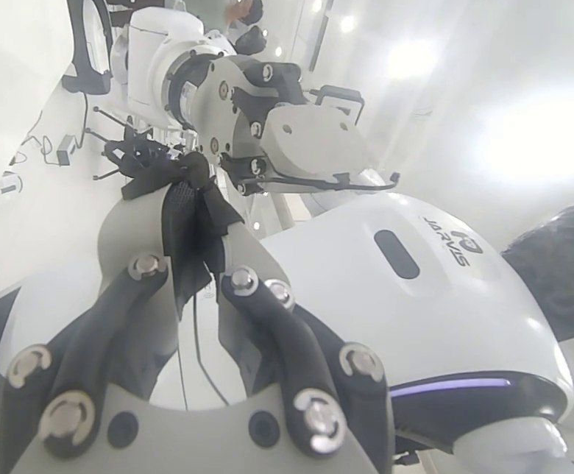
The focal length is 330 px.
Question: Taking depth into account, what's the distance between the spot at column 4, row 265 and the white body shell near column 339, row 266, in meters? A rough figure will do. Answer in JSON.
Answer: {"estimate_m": 1.8}

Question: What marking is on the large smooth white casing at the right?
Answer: It has the word "JARVIS" and a logo printed on it in dark grey.

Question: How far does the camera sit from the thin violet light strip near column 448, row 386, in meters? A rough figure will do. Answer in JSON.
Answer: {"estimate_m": 0.4}

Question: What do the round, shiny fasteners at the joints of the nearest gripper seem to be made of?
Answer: Shiny metal

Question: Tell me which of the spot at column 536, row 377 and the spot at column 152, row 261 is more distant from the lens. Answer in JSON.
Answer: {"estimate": "spot at column 536, row 377"}

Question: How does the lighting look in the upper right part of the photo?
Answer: Very bright, with overexposed glare

